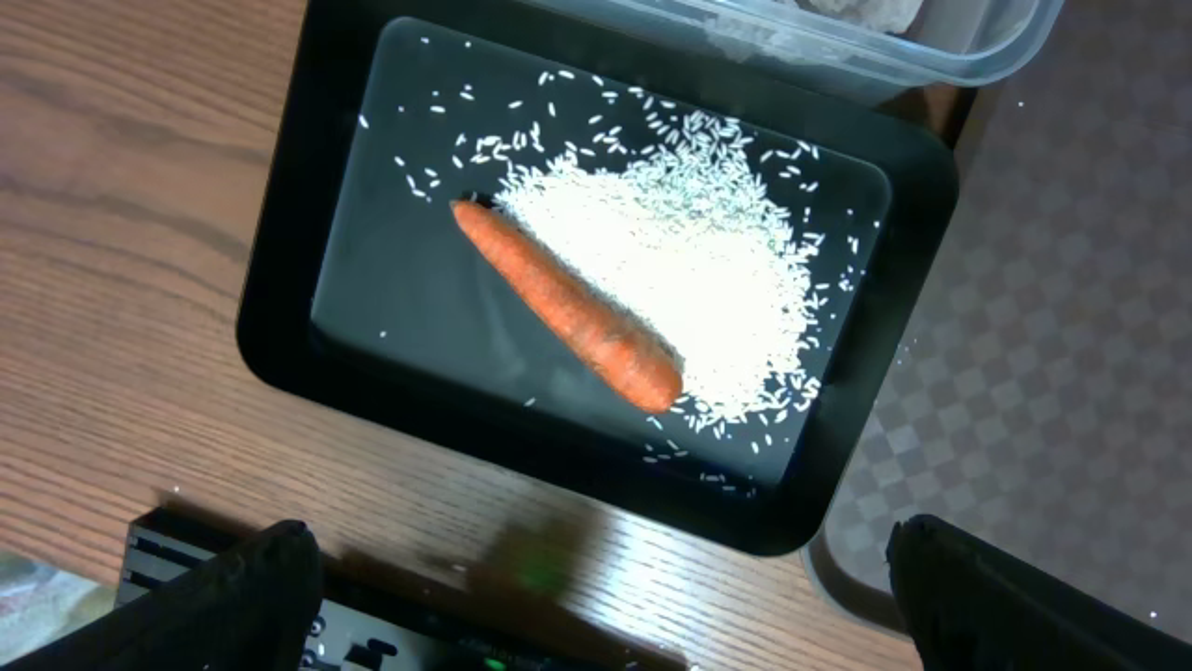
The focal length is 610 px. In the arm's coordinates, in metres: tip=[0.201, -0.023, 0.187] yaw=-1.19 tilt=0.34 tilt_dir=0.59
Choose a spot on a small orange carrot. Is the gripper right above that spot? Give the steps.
Small orange carrot: pixel (619, 351)
Going straight down, the gripper lands at: (627, 364)
Error right in the image ≈ -0.004 m
Error up in the image ≈ 0.006 m
Image right, in the arm's axes = (cos(yaw), sin(yaw)) = (cos(-1.19), sin(-1.19)) = (0.372, -0.928)
Image up, in the arm's axes = (-sin(yaw), cos(yaw)) = (0.928, 0.372)
Move = error right · image right + error up · image up = -0.004 · (0.372, -0.928) + 0.006 · (0.928, 0.372) = (0.004, 0.006) m
Goal = tip + move = (0.201, -0.023) + (0.004, 0.006) = (0.205, -0.017) m
Distance to move = √(0.004² + 0.006²) = 0.007 m
Lined up (within 0.02 m)? 0.007 < 0.02, so yes
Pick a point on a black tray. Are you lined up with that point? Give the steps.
Black tray: pixel (365, 271)
Going straight down, the gripper lands at: (627, 364)
Error right in the image ≈ -0.131 m
Error up in the image ≈ 0.039 m
Image right, in the arm's axes = (cos(yaw), sin(yaw)) = (cos(-1.19), sin(-1.19)) = (0.372, -0.928)
Image up, in the arm's axes = (-sin(yaw), cos(yaw)) = (0.928, 0.372)
Move = error right · image right + error up · image up = -0.131 · (0.372, -0.928) + 0.039 · (0.928, 0.372) = (-0.013, 0.136) m
Goal = tip + move = (0.201, -0.023) + (-0.013, 0.136) = (0.188, 0.113) m
Distance to move = √((-0.013)² + 0.136²) = 0.137 m
Lined up (within 0.02 m)? 0.137 ≥ 0.02, so no
